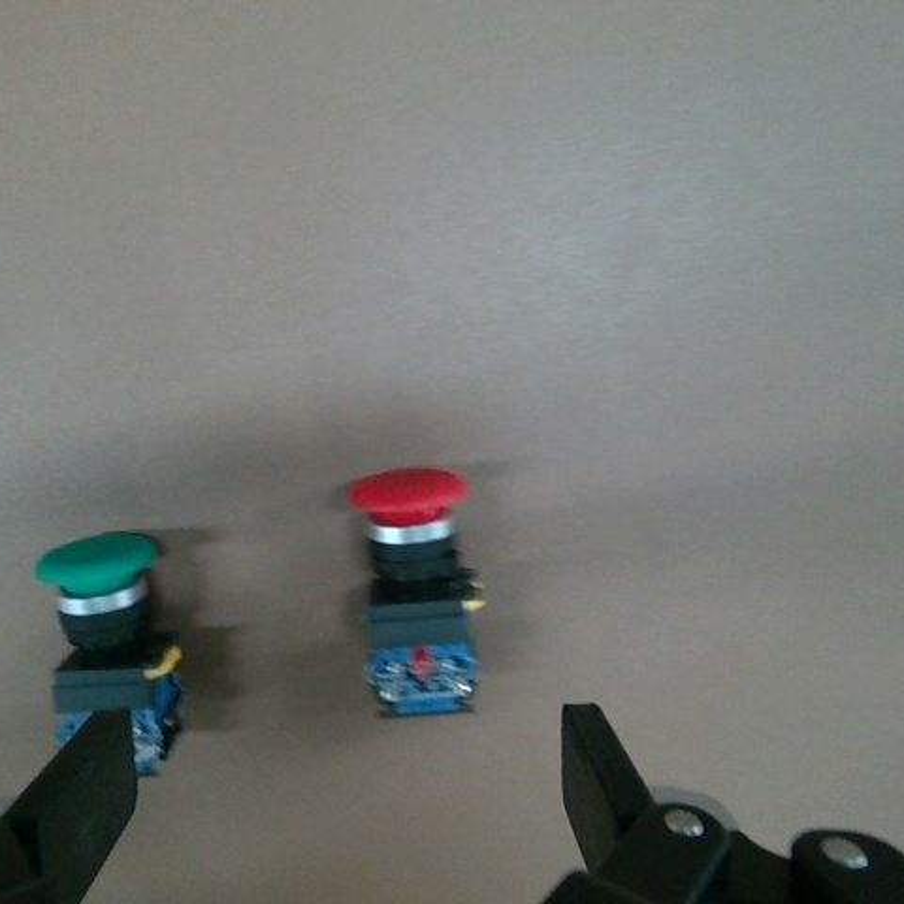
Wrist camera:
the red button seen at 415,599 lateral offset - right by 18 mm
tool tip to the red button seen at 415,599 along axis - 74 mm
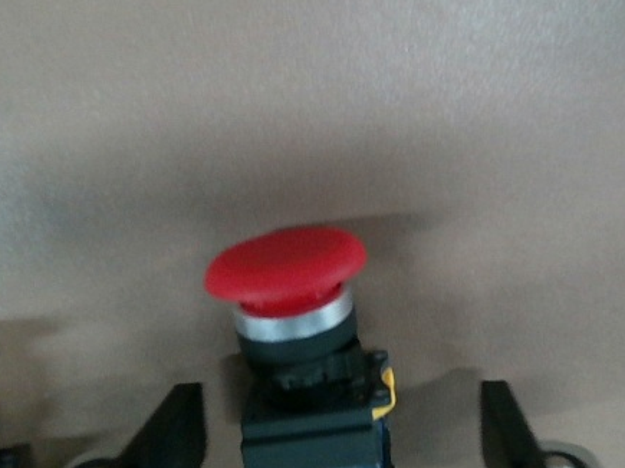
the button seen at 292,325 lateral offset - left by 10 mm
